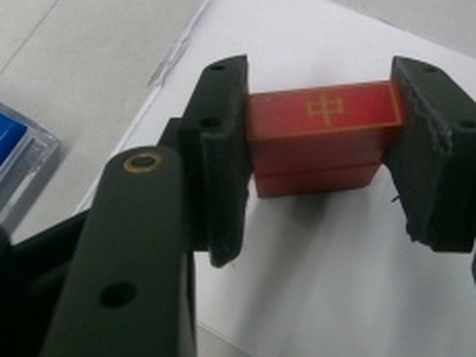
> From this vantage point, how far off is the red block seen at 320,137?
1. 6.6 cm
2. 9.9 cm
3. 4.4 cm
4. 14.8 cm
2. 9.9 cm
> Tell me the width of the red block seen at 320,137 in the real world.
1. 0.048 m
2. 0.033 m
2. 0.033 m
